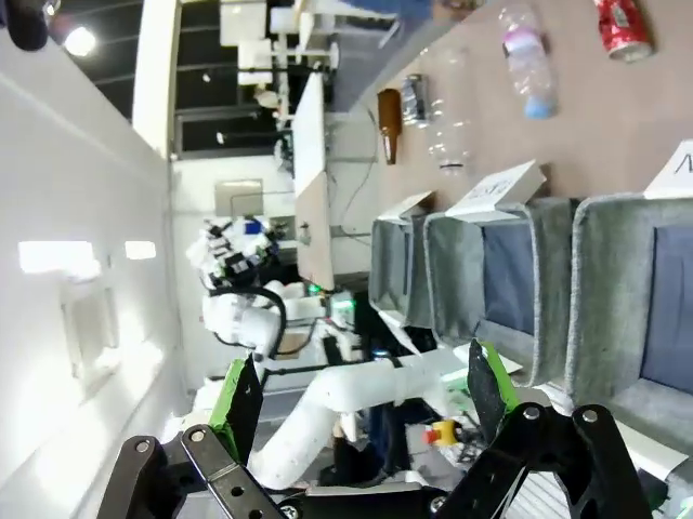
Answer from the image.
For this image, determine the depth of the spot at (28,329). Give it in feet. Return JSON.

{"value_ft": 5.5}

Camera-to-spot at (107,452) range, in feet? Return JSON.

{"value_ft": 7.7}

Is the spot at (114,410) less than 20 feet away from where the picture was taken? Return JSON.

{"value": true}

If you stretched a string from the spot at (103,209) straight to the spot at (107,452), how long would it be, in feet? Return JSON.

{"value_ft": 6.5}

